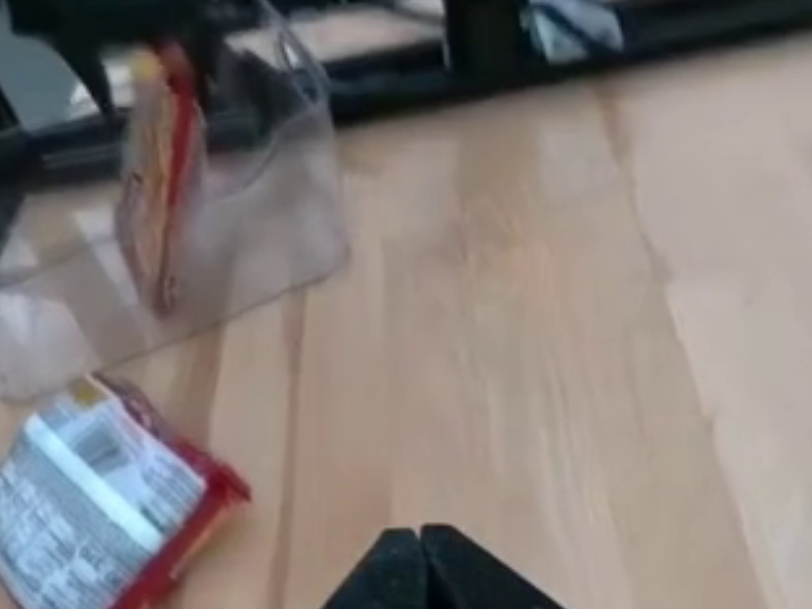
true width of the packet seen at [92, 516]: 97 millimeters
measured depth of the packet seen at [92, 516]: 363 millimeters
